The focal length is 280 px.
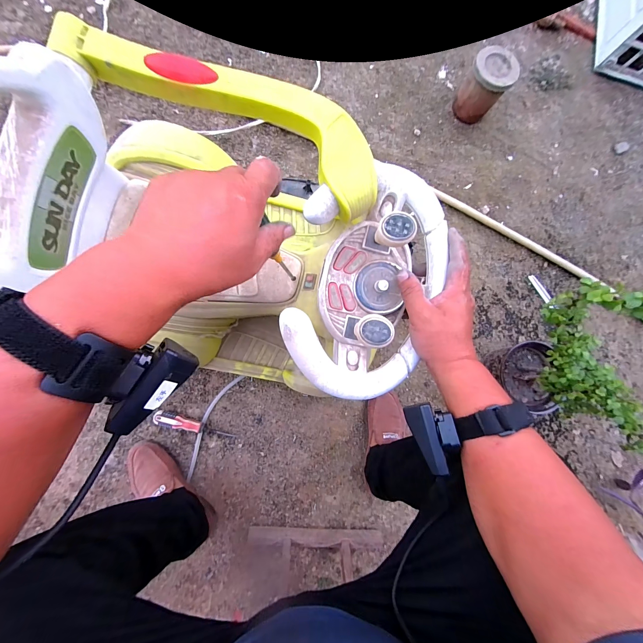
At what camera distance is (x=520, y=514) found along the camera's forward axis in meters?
0.223

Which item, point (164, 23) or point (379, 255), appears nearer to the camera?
point (379, 255)

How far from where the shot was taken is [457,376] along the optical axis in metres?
0.288

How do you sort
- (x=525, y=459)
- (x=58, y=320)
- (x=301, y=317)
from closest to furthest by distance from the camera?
(x=58, y=320) → (x=525, y=459) → (x=301, y=317)

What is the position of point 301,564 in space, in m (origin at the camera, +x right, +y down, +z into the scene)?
(-0.047, 0.576, 0.659)

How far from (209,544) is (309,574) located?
0.247 metres

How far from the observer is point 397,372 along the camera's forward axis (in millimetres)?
333

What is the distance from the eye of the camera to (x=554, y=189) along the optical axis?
85.4 cm

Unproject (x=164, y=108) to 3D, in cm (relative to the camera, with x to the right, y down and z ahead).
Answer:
(-41.6, -56.3, 73.5)

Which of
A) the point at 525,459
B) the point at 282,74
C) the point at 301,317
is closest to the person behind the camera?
the point at 525,459

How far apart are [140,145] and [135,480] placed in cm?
67.2

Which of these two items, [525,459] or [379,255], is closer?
[525,459]

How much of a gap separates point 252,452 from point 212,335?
0.324 meters

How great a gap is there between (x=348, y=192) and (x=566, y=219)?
0.936 m

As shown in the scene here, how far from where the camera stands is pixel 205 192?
0.195m

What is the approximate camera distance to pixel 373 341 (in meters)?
0.282

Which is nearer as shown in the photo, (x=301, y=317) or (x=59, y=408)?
(x=59, y=408)

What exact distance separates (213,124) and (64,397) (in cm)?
84.7

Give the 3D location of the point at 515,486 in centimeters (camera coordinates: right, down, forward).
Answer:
(16.1, 13.7, 23.1)

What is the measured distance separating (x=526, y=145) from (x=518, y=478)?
104.0 centimetres

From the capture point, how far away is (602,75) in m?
0.909

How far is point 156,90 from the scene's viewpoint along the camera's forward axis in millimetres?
322

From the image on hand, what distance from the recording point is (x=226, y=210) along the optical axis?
196mm
